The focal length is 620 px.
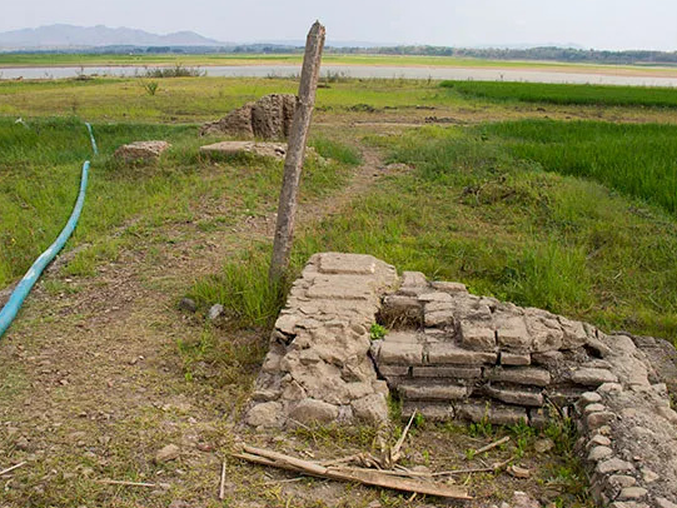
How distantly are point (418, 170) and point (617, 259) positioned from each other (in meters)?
3.76

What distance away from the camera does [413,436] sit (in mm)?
2976

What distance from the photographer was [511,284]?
4.61 meters

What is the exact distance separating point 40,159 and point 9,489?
7.35 meters

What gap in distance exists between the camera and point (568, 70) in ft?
202

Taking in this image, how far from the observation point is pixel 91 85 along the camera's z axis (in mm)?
24669

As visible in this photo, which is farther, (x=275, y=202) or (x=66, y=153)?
(x=66, y=153)

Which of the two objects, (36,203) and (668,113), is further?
(668,113)

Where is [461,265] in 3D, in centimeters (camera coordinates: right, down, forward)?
(100, 10, 507)

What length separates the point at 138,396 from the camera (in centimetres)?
314

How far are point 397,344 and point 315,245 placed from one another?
220 centimetres

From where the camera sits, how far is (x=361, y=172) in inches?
355

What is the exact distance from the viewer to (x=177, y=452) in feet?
8.76

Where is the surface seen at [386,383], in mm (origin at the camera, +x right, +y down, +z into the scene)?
(243, 662, 3167)

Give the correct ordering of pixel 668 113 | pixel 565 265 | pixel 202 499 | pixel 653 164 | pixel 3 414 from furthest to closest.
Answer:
pixel 668 113 → pixel 653 164 → pixel 565 265 → pixel 3 414 → pixel 202 499

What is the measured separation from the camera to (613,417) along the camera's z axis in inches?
110

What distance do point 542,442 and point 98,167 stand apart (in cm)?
734

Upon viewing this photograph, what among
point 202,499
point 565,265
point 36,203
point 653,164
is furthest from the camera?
point 653,164

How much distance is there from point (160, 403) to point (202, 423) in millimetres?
297

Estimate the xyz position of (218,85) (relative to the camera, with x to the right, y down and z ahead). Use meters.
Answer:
(-4.81, -6.74, 24.64)

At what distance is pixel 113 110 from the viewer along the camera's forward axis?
15737 mm

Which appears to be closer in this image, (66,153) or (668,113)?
(66,153)

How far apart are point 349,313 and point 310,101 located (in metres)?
1.49
